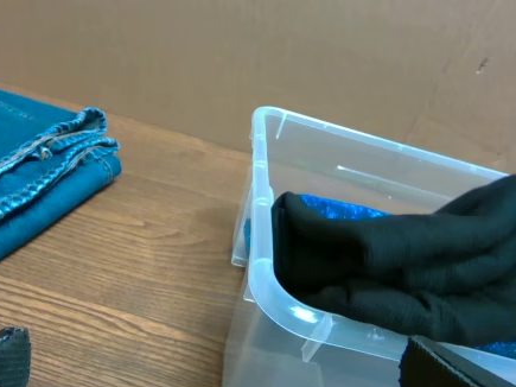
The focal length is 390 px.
Suppose the black garment @ x=440, y=274 gets nudged to the right in the picture; would it end up more centred?
no
Would turning the camera left swing it toward or away from the black garment @ x=440, y=274?
away from
